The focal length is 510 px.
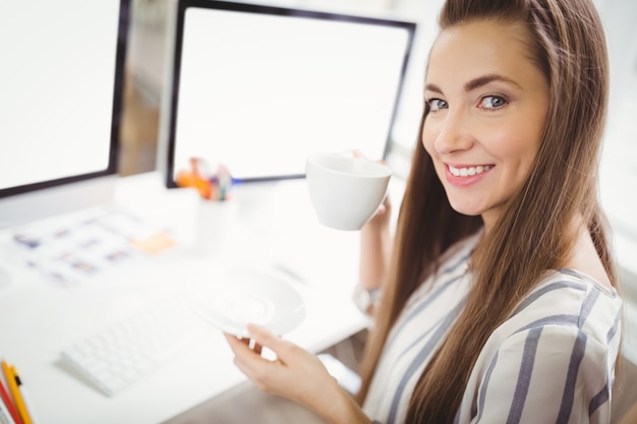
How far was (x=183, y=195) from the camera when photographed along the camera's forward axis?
3.95 ft

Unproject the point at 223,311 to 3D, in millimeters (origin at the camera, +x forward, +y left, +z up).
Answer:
(696, 131, -137)

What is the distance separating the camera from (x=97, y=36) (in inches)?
28.9

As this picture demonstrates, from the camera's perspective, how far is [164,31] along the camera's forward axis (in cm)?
294

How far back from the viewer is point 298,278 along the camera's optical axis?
3.18 ft

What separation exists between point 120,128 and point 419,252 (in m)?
0.55

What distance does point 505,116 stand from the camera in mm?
618

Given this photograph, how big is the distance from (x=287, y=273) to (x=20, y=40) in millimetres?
574

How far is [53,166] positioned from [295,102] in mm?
444

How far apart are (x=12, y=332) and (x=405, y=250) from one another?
61 cm

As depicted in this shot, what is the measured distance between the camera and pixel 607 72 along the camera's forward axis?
60 cm

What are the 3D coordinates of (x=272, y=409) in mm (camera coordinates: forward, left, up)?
(1161, 106, -454)

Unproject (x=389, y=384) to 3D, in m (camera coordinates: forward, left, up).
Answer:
(0.79, -0.11, -0.27)

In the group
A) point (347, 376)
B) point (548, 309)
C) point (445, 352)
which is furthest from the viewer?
point (347, 376)

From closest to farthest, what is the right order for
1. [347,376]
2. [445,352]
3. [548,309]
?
1. [548,309]
2. [445,352]
3. [347,376]

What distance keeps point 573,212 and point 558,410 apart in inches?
9.5

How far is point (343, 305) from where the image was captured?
0.91 m

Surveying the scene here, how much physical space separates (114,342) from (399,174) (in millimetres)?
1045

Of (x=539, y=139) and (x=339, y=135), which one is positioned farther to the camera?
(x=339, y=135)

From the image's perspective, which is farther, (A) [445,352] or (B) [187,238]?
(B) [187,238]

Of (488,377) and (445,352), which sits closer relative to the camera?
(488,377)

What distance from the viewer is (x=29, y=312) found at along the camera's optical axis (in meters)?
0.74

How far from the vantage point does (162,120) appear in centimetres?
87
